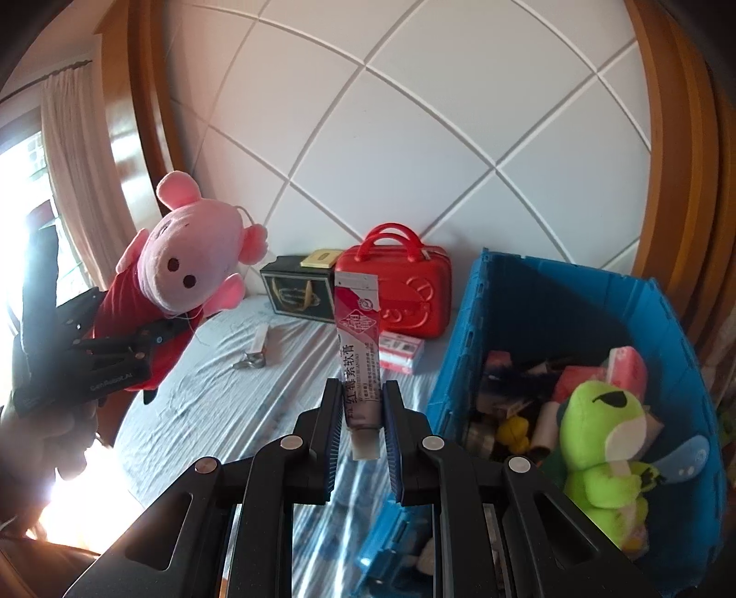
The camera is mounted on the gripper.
- Could you check if the metal clip is to the left or right of the small red-and-white carton at [400, 352] in this image?
- Left
- To reach where the blue crate at [542, 295] sits, must the small white tube at [261, 337] move closer to the camera or farther from the camera?
- Closer
- Taking the dark box at [297, 295] as the reference point, is the blue crate at [542, 295] to the right or to the left in the picture?
- Right
- Horizontally in the photo, is the path from the red toy suitcase at [404, 285] to the small white tube at [261, 337] to the right or to the left?
- Left
- left or right: which way does the blue crate at [542, 295] go to reach the ointment tube at [358, 341]?
- Left
- i need to know: does the dark box at [297, 295] go farther from the camera or closer to the camera when it's moved to the ointment tube at [358, 341]?
- Closer
- With the camera as the reference point, is the ointment tube at [358, 341] closer or farther than the red toy suitcase at [404, 285]?
- Closer
